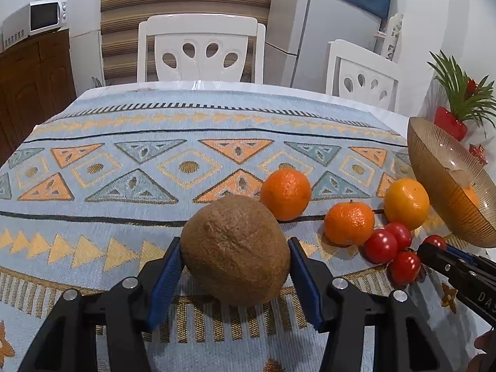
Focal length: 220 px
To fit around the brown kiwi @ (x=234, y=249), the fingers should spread 4.9 cm.
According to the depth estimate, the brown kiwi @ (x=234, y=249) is 9.3 cm from the camera.
